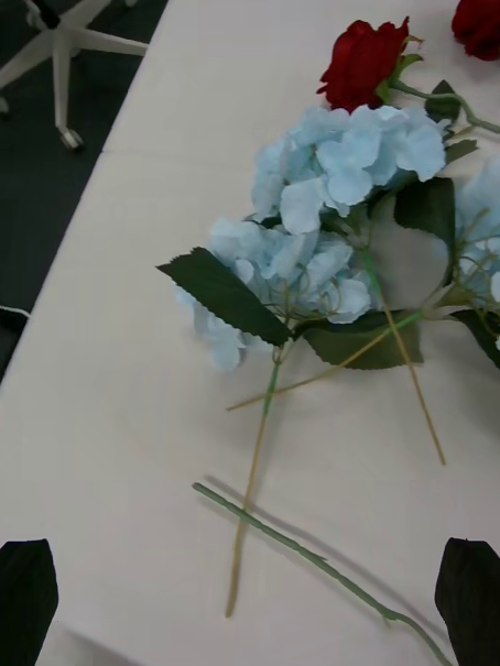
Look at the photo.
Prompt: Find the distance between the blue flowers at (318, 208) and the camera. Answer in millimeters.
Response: Looks like 303mm.

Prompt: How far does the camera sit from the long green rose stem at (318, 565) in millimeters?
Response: It's roughly 331mm from the lens.

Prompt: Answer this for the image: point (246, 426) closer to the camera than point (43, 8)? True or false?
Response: true

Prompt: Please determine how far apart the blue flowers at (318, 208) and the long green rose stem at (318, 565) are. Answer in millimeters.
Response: 269mm or so.

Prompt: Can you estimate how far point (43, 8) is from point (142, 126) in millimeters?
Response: Just about 1314mm.

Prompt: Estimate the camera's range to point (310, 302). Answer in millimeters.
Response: Point (310, 302) sits about 340mm away.

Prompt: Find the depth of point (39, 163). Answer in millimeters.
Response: 1475mm, roughly.

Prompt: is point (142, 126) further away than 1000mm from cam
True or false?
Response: false

